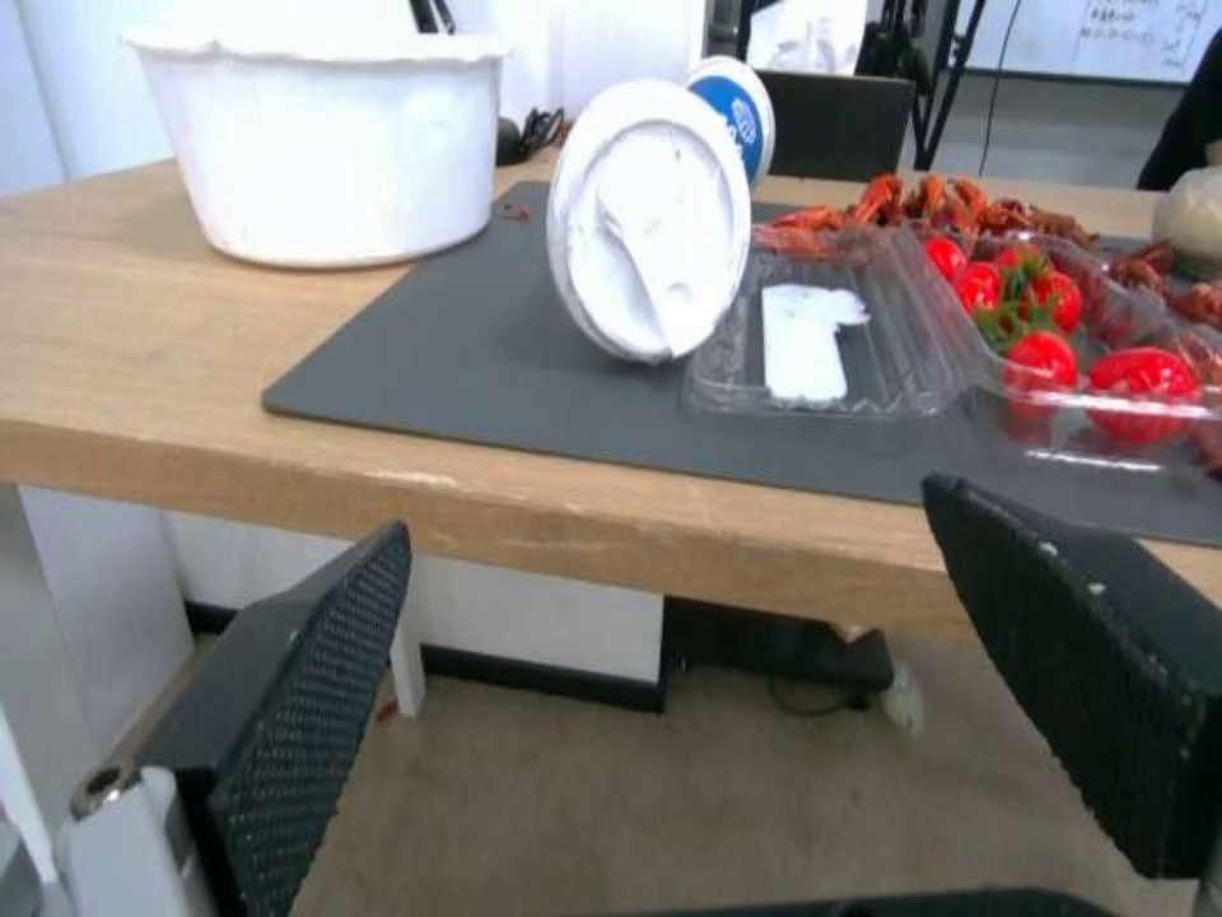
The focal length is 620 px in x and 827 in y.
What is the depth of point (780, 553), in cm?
19.8
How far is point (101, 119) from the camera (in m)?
0.86
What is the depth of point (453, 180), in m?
0.39
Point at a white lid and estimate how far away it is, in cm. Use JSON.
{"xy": [651, 195], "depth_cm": 25.0}
